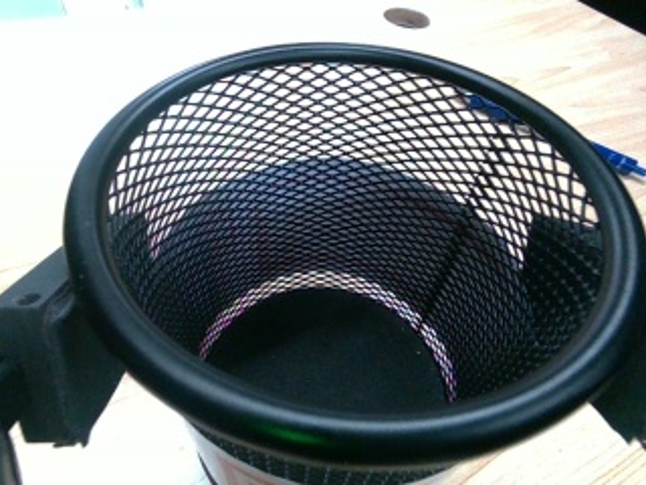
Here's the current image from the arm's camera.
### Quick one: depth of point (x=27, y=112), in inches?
11 in

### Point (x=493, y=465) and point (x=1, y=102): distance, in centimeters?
36 cm

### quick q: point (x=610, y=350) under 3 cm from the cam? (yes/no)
no

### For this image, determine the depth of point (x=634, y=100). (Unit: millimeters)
391 mm

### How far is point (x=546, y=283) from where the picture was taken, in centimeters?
9 cm

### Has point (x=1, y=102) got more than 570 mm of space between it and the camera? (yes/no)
no

